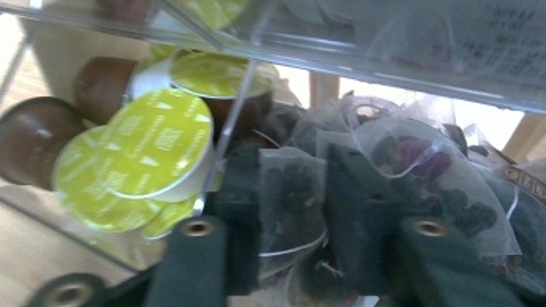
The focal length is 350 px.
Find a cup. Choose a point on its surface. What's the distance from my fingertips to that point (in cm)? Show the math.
Where the fingertips would meet: pixel (290, 173), depth ≈ 11.2 cm
Cup: pixel (37, 127), depth ≈ 17.3 cm
Ahead = object depth − fingertip depth = 17.3 − 11.2 = 6.1 cm
Right of the fingertips ≈ -12.3 cm
Down from the fingertips ≈ -1.9 cm
Distance = √(ahead² + right² + down²) = √(6.1² + (-12.3)² + (-1.9)²) = 13.9 cm
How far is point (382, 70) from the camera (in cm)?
9.9
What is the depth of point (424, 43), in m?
0.08
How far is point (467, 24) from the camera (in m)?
0.07
